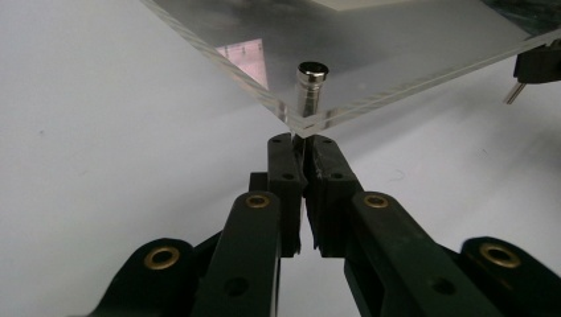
Can you see whether point (191, 46) or point (97, 184) is farther from the camera? Reply in plain English. Point (191, 46) is more distant.
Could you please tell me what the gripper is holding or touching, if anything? Apparently a shiny metal post
Which is at less depth: point (315, 221) or point (540, 78)? Reply in plain English. Point (315, 221) is closer.
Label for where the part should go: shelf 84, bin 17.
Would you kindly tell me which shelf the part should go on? The part should go on shelf 84.
In this image, which is closer: point (212, 90) or the point @ (310, 82)? Reply in plain English. The point @ (310, 82) is the nearer one.
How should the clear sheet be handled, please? Gently, by its edges, to avoid scratches
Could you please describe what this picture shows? A black two-jawed gripper reaches toward a shiny silver metal post at the corner of a clear sheet, above a plain pale surface.
